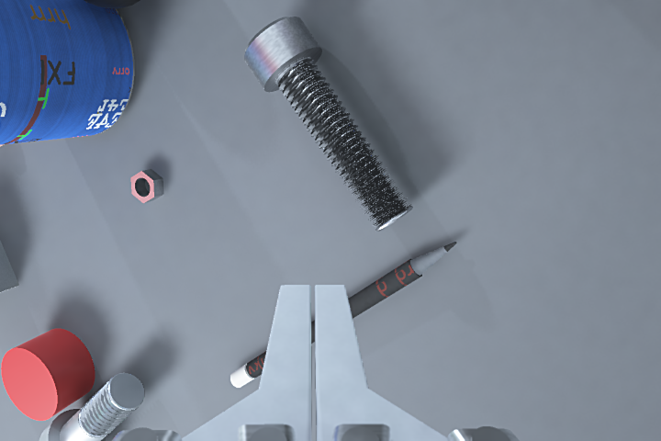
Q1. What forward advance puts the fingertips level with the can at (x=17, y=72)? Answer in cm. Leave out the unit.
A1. 10.5

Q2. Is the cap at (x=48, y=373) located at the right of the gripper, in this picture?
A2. No.

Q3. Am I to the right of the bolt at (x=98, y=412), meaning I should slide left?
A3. Yes.

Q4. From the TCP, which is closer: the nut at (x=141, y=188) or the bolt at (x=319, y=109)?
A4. bolt

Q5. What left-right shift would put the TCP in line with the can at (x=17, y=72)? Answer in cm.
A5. left 9.9

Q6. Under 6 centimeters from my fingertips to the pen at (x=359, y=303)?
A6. No.

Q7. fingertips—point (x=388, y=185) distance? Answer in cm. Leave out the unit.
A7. 9.6

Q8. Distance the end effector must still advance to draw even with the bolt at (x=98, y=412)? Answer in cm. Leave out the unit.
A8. 9.5

